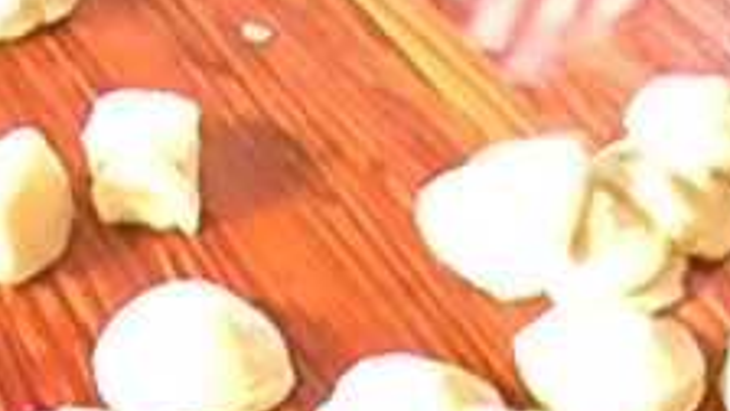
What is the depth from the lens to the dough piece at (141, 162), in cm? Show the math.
Opposite edges: (143, 89), (143, 227)
Actual span across the line of sight ≈ 7.0 cm
Span in the image = 227 - 89 = 138 px
Focal length ≈ 1870 px
Depth = focal length * actual span / span in the image = 1870 * 7.0 / 138 = 94.9 cm
